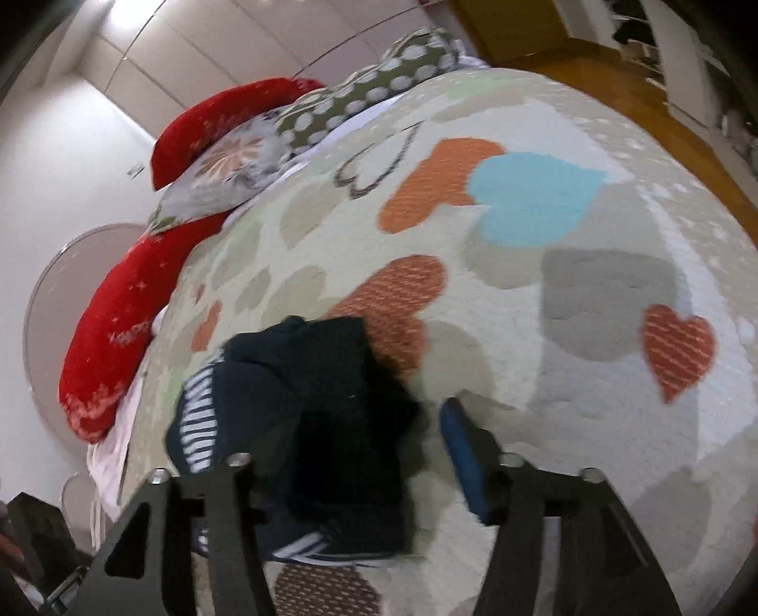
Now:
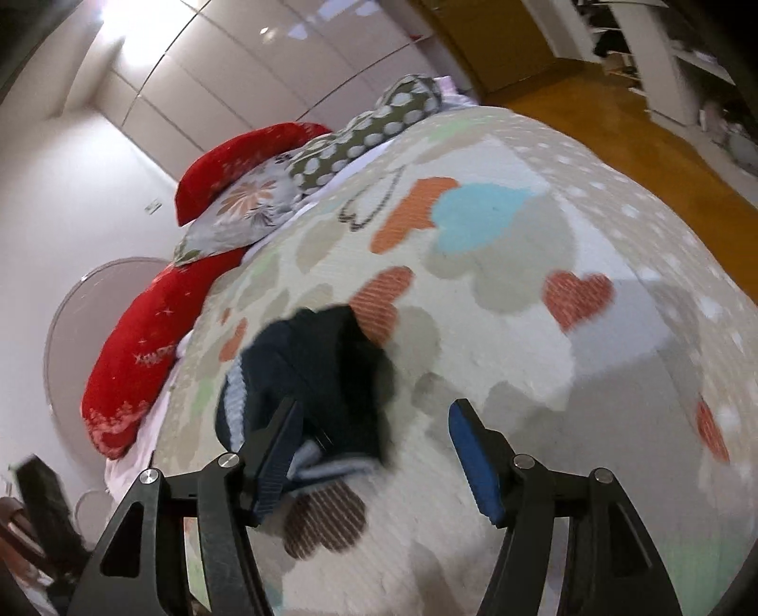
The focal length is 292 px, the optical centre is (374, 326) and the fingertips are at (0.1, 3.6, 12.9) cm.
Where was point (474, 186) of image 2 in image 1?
[527, 157]
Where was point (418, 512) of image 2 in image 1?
out of view
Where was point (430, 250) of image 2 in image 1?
[471, 237]
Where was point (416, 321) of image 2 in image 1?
[455, 349]
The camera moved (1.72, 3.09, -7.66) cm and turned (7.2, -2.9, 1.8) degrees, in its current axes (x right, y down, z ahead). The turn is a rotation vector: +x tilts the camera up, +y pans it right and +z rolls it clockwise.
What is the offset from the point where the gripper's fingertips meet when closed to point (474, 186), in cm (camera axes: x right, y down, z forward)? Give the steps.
Match in image 1: (527, 157)
Lens distortion: too large to triangulate
Estimated depth ≈ 24.7 cm
Right of the camera ≈ 9.7 cm
Down from the camera ≈ -13.5 cm
Offset = (right, down, depth) − fingertips = (9.7, -13.5, 24.7) − (0.1, 3.6, 12.9) = (9.6, -17.1, 11.8) cm
Between the fingers? no
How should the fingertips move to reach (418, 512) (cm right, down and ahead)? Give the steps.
Match in image 1: out of view, so can't triangulate
Estimated depth ≈ 13.2 cm
Right of the camera ≈ 2.4 cm
Down from the camera ≈ 10.0 cm
Offset = (right, down, depth) − fingertips = (2.4, 10.0, 13.2) − (0.1, 3.6, 12.9) = (2.3, 6.4, 0.3) cm
Between the fingers? no
